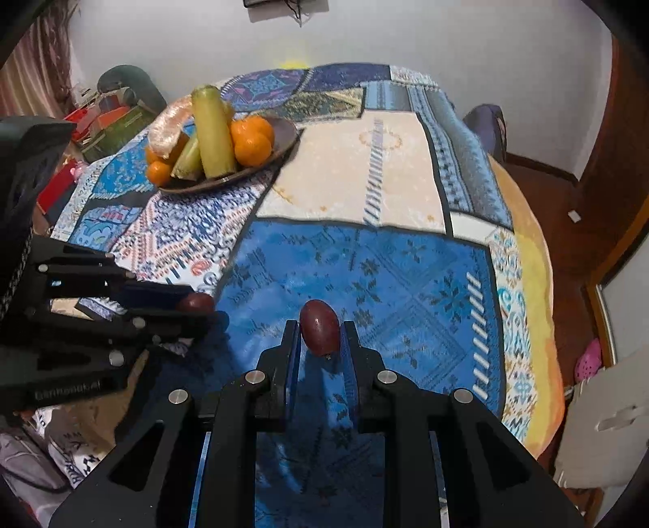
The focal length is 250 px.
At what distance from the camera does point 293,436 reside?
0.366ft

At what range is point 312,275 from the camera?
17.5 cm

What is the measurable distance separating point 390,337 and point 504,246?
14.3 cm

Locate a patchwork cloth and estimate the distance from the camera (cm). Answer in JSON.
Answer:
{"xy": [365, 171], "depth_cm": 23.4}

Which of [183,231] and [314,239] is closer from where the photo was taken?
[314,239]

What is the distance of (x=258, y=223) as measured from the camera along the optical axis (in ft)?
0.687

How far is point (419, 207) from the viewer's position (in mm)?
201

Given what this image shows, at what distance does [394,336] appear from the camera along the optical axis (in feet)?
0.474

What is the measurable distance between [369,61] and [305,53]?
0.339 meters

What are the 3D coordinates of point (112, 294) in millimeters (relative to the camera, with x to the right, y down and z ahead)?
(-121, 15, 112)

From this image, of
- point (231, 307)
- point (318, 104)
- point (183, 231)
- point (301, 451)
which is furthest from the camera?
point (318, 104)

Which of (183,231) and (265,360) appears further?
(183,231)

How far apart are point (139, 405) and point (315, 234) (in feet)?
0.598

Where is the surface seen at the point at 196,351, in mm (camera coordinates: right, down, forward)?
(-80, 55, 147)

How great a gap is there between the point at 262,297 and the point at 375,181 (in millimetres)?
150

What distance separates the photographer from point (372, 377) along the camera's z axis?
7.8 cm

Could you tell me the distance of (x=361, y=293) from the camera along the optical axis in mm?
163

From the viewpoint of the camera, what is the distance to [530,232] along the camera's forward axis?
20.6cm
